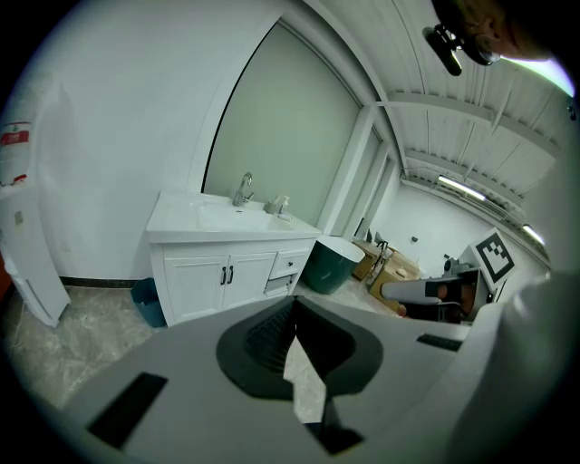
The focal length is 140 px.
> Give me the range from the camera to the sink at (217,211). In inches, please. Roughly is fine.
approximately 31 in
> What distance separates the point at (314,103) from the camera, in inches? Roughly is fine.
approximately 44 in
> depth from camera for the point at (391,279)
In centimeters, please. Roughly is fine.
approximately 170 cm
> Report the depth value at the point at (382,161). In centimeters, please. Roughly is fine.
approximately 228 cm
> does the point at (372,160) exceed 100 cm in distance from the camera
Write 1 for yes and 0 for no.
1
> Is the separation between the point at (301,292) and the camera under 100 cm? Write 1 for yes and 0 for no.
0
